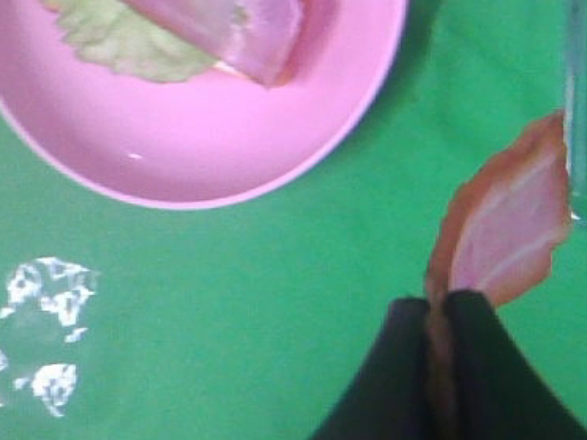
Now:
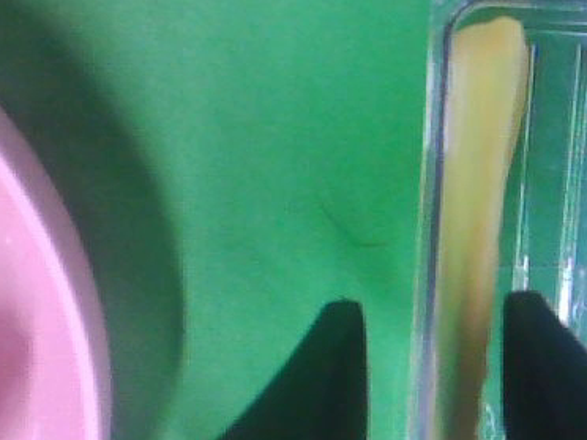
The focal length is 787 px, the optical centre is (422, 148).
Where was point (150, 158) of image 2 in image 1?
out of view
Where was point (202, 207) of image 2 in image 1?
out of view
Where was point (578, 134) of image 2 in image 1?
out of view
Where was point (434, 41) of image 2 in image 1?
out of view
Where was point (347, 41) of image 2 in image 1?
out of view
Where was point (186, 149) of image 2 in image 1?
out of view
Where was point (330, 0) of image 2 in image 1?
out of view
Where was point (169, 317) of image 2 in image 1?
out of view
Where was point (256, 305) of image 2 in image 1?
out of view
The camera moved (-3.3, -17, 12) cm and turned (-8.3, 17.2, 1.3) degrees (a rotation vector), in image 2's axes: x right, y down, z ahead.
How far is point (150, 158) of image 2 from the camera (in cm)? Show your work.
Same point in image 1: out of view, so can't triangulate
Estimated depth ≈ 18.7 cm
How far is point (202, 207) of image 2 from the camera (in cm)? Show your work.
Same point in image 1: out of view, so can't triangulate
Estimated depth ≈ 19.0 cm
